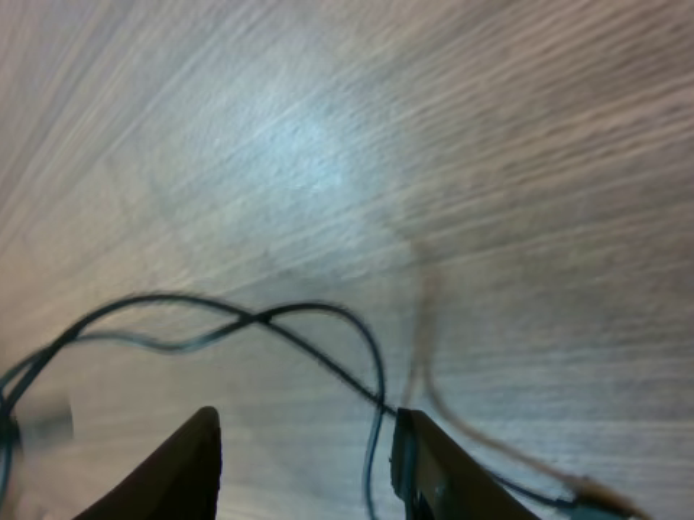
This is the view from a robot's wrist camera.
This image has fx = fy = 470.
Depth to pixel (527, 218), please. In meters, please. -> 0.154 m.
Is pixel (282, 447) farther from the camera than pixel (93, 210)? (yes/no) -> No.
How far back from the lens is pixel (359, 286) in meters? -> 0.198 m.
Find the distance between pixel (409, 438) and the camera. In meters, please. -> 0.088 m.
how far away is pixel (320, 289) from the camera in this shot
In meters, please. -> 0.210 m.
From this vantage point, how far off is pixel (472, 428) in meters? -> 0.186 m.
